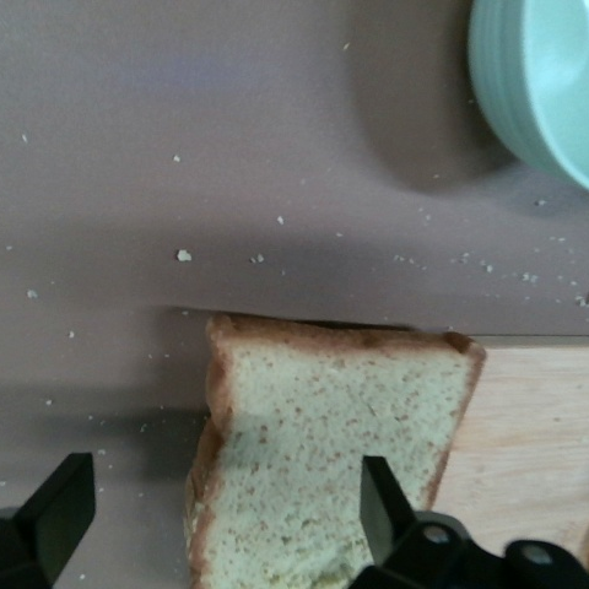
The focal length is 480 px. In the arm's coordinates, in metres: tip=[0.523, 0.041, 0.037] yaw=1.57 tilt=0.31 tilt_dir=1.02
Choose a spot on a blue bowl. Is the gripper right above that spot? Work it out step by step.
Blue bowl: at (561, 68)
Spot straight below the gripper: (224, 449)
Error right in the picture ≈ 0.144 m
Error up in the picture ≈ 0.137 m
Picture right, in the arm's axes = (cos(yaw), sin(yaw)) = (cos(1.57), sin(1.57)) = (0.001, 1.000)
Picture up, in the arm's axes = (-sin(yaw), cos(yaw)) = (-1.000, 0.001)
Move = error right · picture right + error up · picture up = 0.144 · (0.001, 1.000) + 0.137 · (-1.000, 0.001) = (-0.137, 0.144) m
Target = tip + move = (0.523, 0.041) + (-0.137, 0.144) = (0.386, 0.185) m
Length of the move = √((-0.137)² + 0.144²) = 0.199 m
Lined up (within 0.02 m)? 0.199 ≥ 0.02, so no
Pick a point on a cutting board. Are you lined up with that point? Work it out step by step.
Cutting board: at (534, 471)
Spot straight below the gripper: (224, 449)
Error right in the picture ≈ 0.171 m
Error up in the picture ≈ -0.060 m
Picture right, in the arm's axes = (cos(yaw), sin(yaw)) = (cos(1.57), sin(1.57)) = (0.001, 1.000)
Picture up, in the arm's axes = (-sin(yaw), cos(yaw)) = (-1.000, 0.001)
Move = error right · picture right + error up · picture up = 0.171 · (0.001, 1.000) + (-0.060) · (-1.000, 0.001) = (0.060, 0.171) m
Target = tip + move = (0.523, 0.041) + (0.060, 0.171) = (0.583, 0.212) m
Length of the move = √(0.060² + 0.171²) = 0.181 m
Lined up (within 0.02 m)? 0.181 ≥ 0.02, so no
